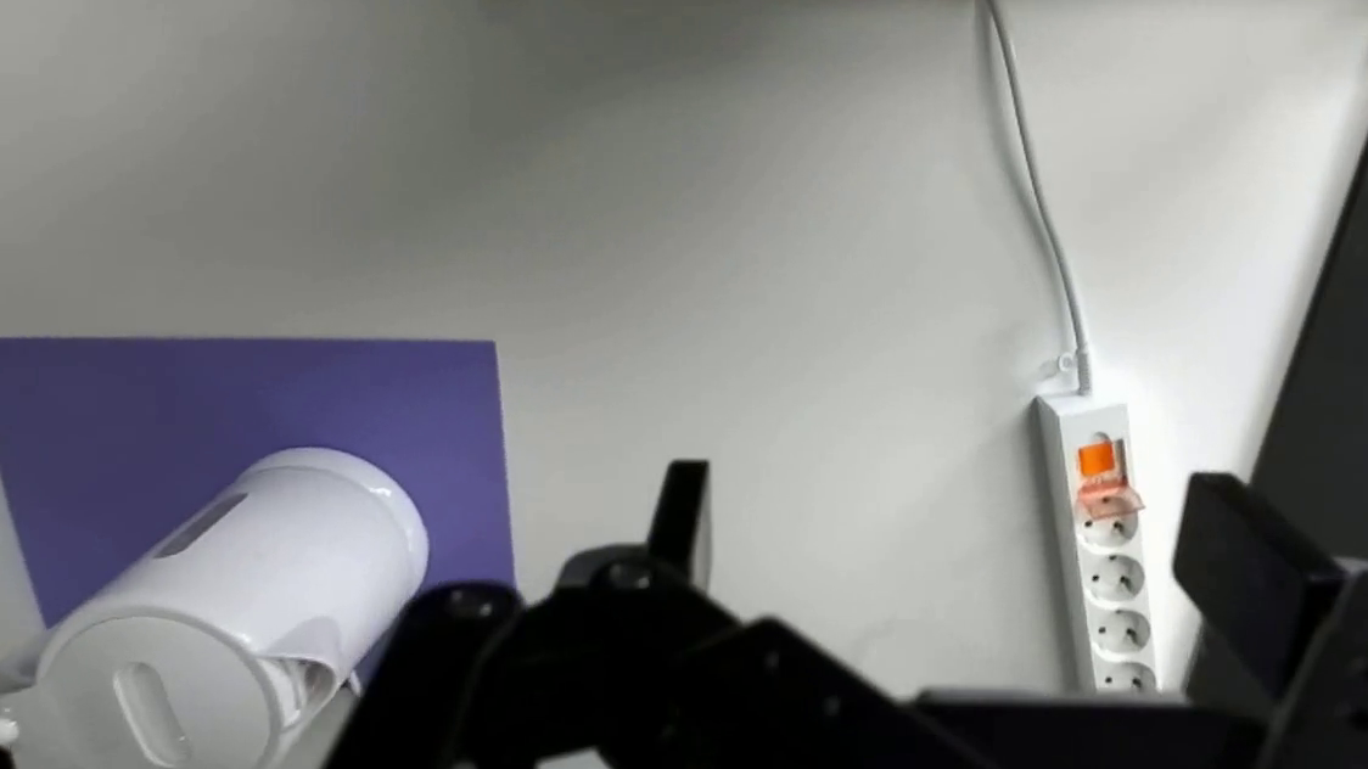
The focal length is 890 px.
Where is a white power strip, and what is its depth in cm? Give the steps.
Position in the image: (1085, 424)
Endpoints: (1059, 549), (1141, 537)
Span in the image = √((1141 - 1059)² + (549 - 537)²) = 83 px
Actual span ≈ 5.5 cm
Depth = focal length · actual span / span in the image = 890 · 5.5 / 83 = 59.0 cm
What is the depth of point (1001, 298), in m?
0.583
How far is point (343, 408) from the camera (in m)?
0.583
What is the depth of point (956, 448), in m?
0.615
